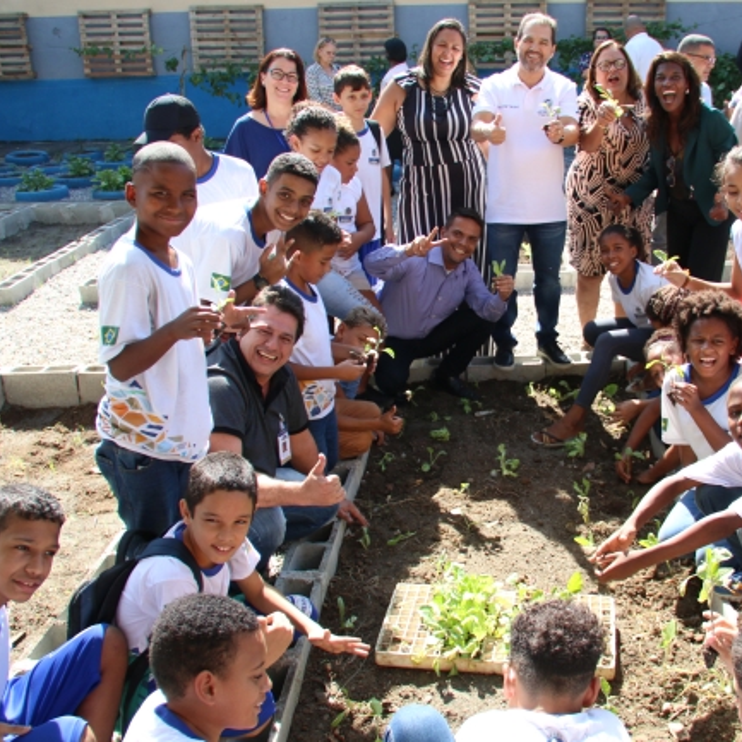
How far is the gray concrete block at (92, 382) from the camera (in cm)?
578.5
